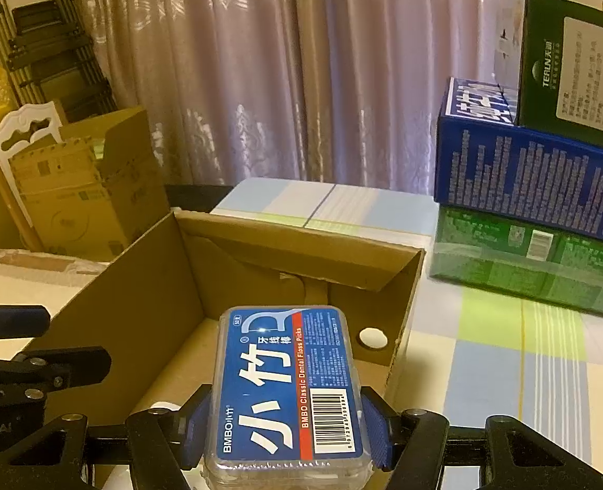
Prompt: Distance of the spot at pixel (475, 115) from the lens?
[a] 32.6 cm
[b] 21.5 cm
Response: a

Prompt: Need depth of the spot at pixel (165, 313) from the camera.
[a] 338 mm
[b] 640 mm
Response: a

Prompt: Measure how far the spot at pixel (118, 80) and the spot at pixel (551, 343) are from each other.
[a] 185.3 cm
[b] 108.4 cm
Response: a

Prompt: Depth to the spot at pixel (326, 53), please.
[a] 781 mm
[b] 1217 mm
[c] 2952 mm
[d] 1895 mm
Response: b

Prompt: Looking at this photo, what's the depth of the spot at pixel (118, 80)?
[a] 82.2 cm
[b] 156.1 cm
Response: b

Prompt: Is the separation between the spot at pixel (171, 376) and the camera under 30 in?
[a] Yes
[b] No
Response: a

